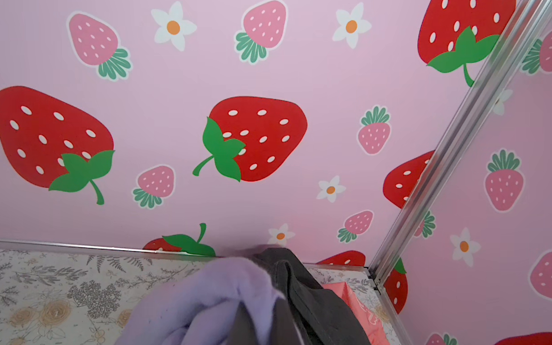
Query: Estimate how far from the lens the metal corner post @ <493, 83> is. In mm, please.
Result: 548 mm.
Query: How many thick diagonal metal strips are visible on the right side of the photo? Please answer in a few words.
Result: One strip
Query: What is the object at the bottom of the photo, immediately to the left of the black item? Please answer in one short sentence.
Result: It is a bunched-up piece of lavender fabric.
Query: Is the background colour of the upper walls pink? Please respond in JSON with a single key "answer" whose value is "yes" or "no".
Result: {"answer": "yes"}
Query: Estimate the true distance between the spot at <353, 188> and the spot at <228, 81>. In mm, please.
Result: 338 mm.
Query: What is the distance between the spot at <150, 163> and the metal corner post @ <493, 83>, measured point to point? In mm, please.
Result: 631 mm.
